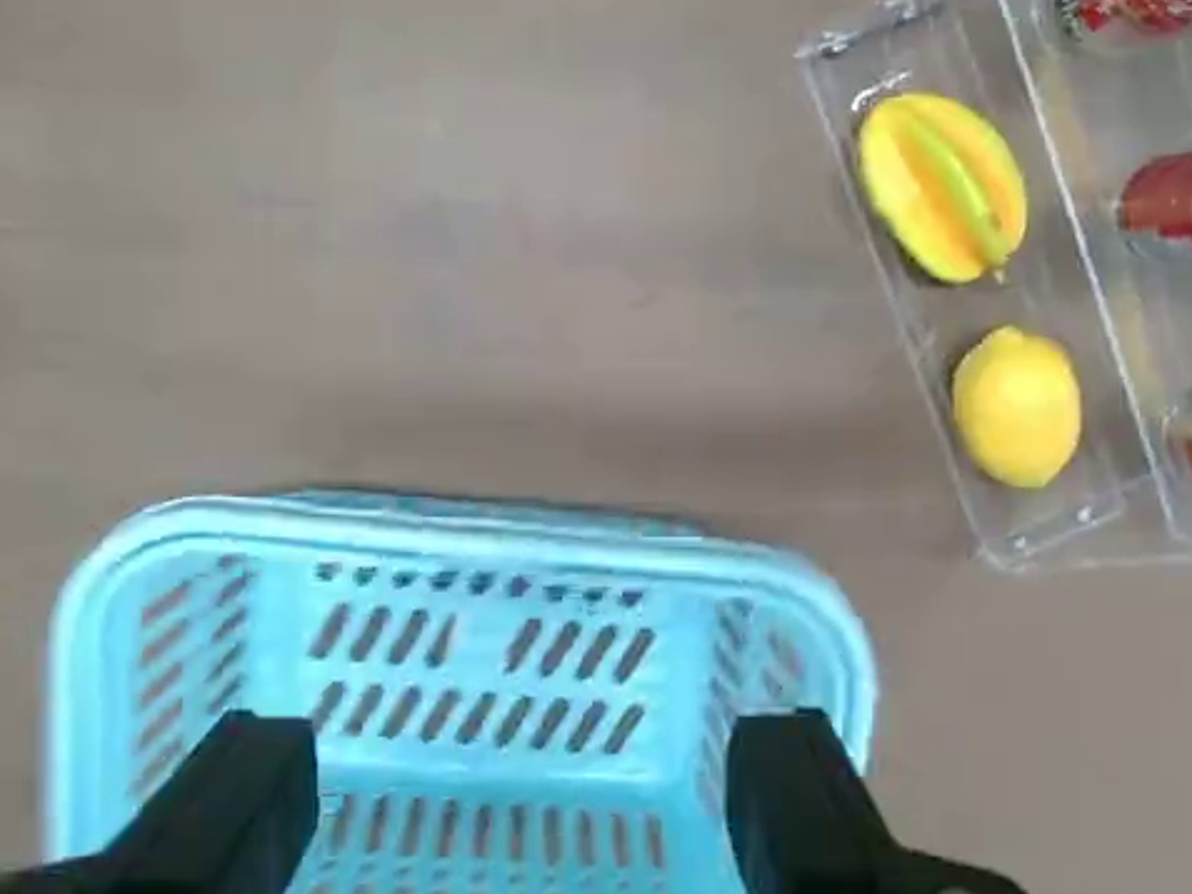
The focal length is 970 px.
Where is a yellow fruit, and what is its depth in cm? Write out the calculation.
Pixel: (1018, 398)
Edges: (1017, 330), (1017, 485)
Apparent span = 485 - 330 = 155 px
Physical span ≈ 8.2 cm
Depth = focal length * physical span / apparent span = 970 * 8.2 / 155 = 51.3 cm
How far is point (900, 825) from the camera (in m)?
0.597
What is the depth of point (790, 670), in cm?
43.1
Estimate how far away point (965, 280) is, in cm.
50.3
